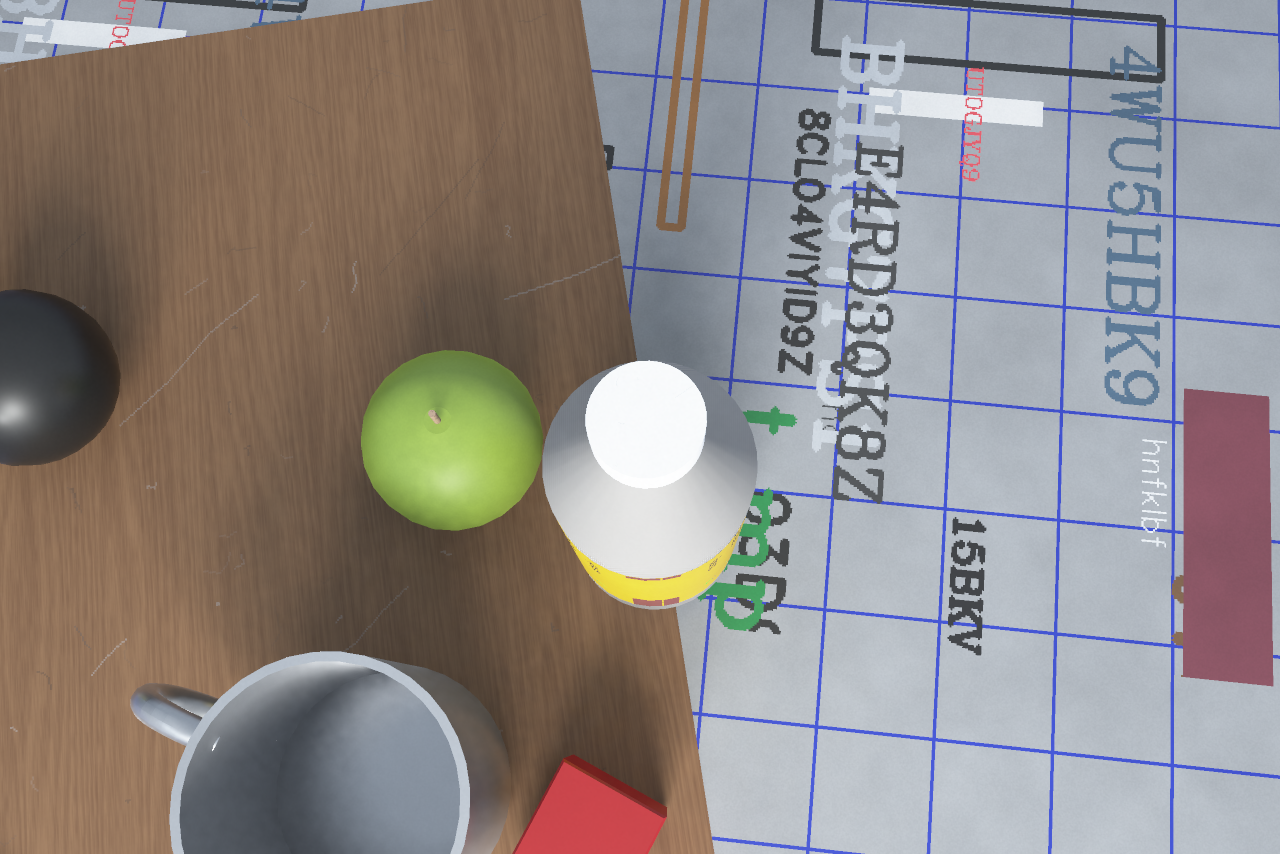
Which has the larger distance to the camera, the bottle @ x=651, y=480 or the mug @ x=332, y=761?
mug
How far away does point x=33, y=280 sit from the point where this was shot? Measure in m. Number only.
0.503
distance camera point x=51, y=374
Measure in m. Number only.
0.433
